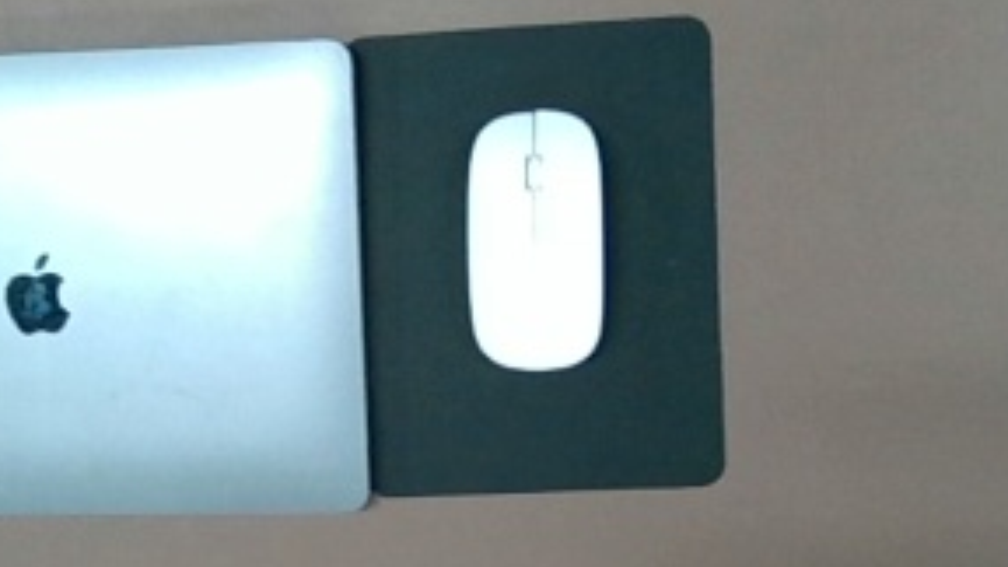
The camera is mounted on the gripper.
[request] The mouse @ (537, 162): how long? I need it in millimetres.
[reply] 114 mm
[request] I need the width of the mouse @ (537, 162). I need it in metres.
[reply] 0.060 m
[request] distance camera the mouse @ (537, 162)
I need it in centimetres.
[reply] 59.1 cm
